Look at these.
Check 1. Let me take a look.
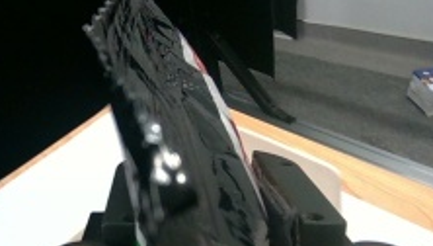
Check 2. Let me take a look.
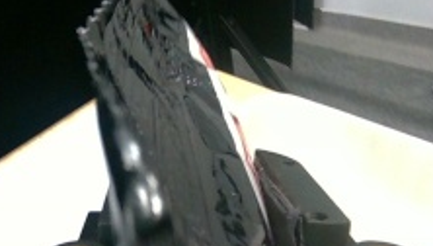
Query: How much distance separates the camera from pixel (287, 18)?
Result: 1362 millimetres
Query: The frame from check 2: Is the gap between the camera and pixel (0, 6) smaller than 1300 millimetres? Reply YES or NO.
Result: YES
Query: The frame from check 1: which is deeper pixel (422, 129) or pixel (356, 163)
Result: pixel (422, 129)
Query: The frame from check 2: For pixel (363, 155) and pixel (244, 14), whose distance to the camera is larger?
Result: pixel (244, 14)
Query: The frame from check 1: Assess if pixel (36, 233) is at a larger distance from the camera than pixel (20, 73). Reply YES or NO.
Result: NO
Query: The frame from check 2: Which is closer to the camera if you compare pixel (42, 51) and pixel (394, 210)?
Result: pixel (394, 210)
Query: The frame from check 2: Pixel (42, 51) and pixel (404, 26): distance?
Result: 1332 millimetres
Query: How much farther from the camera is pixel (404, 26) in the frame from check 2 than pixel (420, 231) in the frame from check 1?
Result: 1281 millimetres
